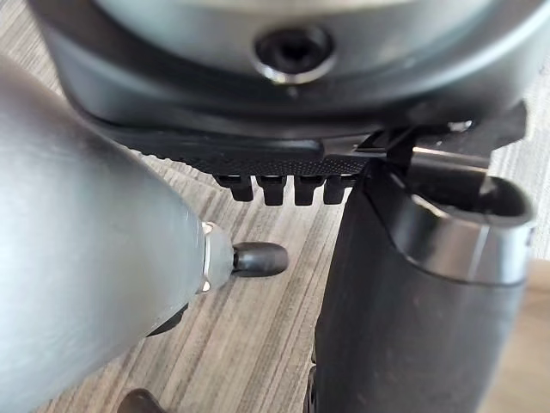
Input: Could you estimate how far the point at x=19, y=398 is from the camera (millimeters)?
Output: 74
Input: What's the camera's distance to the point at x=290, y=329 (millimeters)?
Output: 536
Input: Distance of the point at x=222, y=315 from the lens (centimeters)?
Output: 52.5
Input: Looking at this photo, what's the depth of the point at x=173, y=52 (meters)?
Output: 0.044
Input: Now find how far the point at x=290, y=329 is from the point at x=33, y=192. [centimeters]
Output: 52.7
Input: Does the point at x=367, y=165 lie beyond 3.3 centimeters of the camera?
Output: Yes
